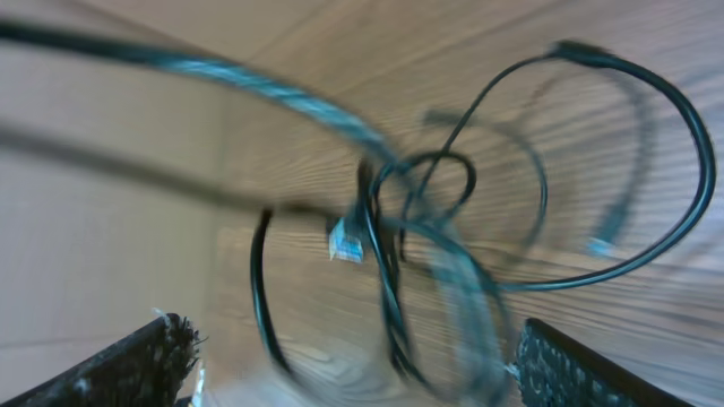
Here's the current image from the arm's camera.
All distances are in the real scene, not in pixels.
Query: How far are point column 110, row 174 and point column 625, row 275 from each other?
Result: 828 millimeters
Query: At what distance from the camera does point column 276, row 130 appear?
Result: 681 millimeters
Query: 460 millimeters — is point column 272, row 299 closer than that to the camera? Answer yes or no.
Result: no
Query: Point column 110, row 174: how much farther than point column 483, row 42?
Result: 354 millimeters
